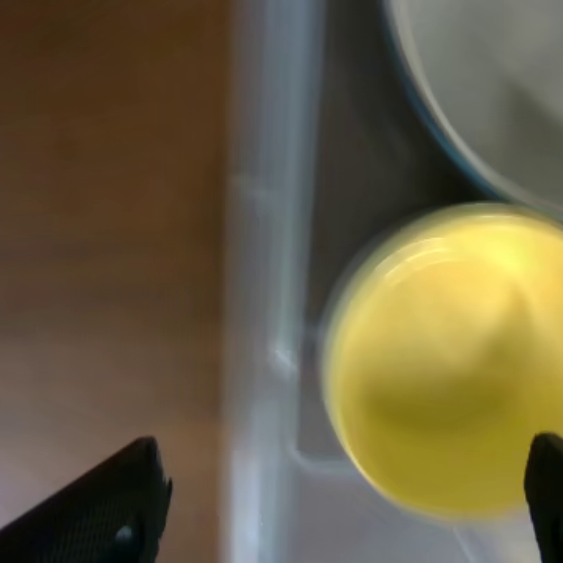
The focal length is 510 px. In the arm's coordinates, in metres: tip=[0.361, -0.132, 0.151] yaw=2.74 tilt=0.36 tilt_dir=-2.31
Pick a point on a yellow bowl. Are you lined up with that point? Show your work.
Yellow bowl: at (477, 352)
Going straight down, the gripper lands at: (310, 312)
Error right in the picture ≈ 0.081 m
Error up in the picture ≈ -0.018 m
Picture right, in the arm's axes = (cos(yaw), sin(yaw)) = (cos(2.74), sin(2.74)) = (-0.920, 0.391)
Picture up, in the arm's axes = (-sin(yaw), cos(yaw)) = (-0.391, -0.920)
Move = error right · picture right + error up · picture up = 0.081 · (-0.920, 0.391) + (-0.018) · (-0.391, -0.920) = (-0.067, 0.048) m
Goal = tip + move = (0.361, -0.132) + (-0.067, 0.048) = (0.294, -0.084) m
Distance to move = √((-0.067)² + 0.048²) = 0.082 m
Lined up (within 0.02 m)? 0.082 ≥ 0.02, so no
